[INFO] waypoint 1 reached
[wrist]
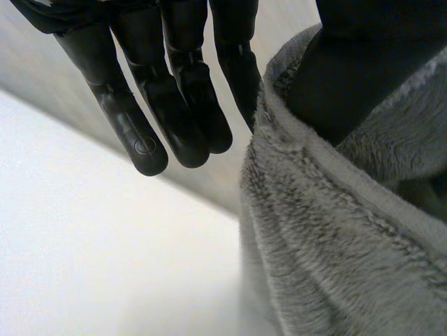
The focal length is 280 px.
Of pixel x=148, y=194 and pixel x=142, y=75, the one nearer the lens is pixel x=142, y=75.
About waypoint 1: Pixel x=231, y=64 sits 141 millimeters from the camera.
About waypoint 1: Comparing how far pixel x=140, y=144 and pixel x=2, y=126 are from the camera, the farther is pixel x=2, y=126.
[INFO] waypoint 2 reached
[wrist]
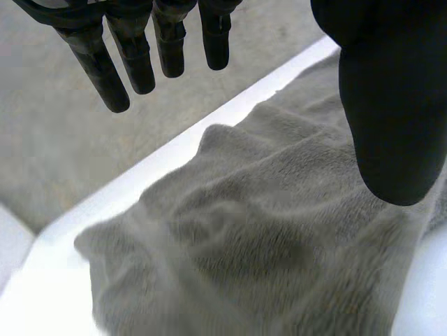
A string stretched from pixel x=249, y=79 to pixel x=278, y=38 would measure 140 millimeters.
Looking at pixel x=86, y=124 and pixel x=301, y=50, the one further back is pixel x=301, y=50.
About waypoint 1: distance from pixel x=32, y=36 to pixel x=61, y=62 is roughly 52 millimeters
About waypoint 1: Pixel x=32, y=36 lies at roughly 424 millimeters from the camera.
